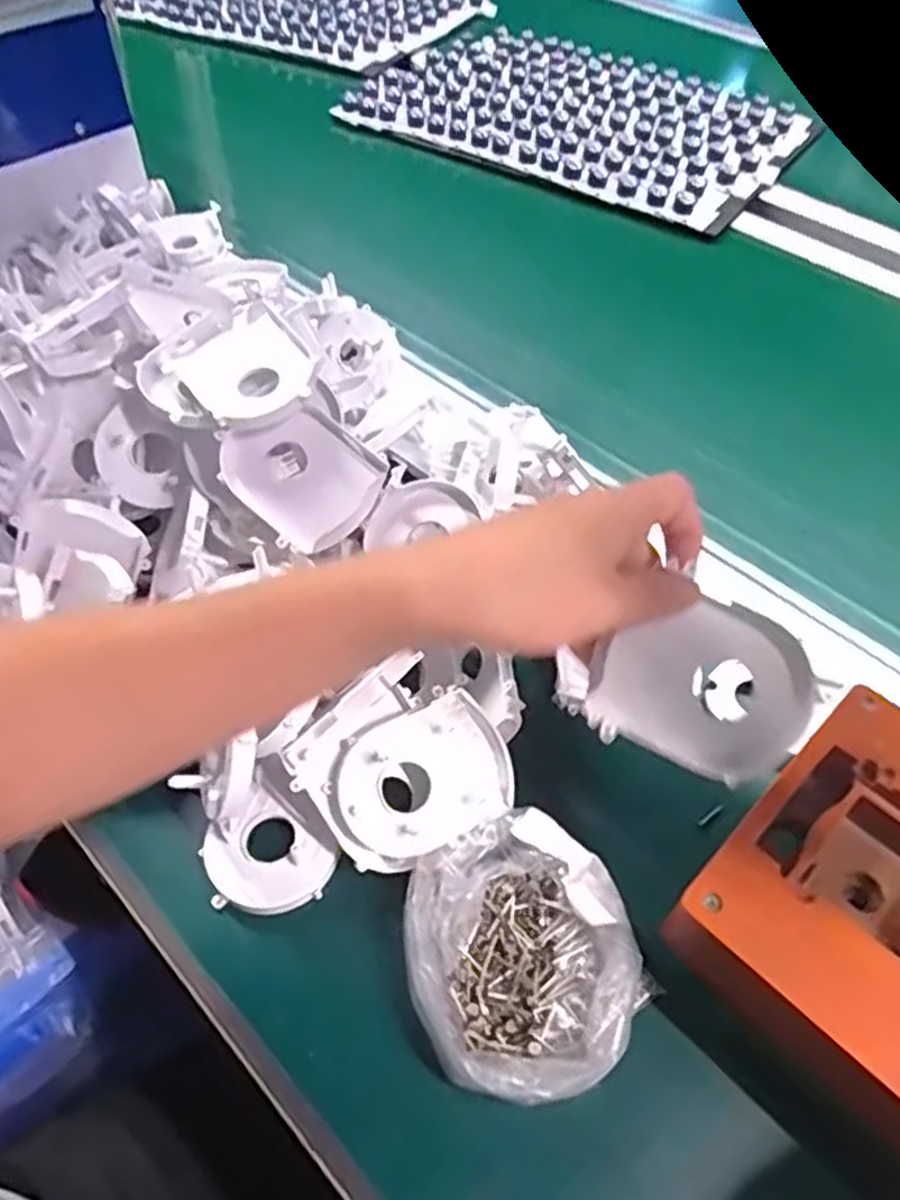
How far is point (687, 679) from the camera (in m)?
0.31
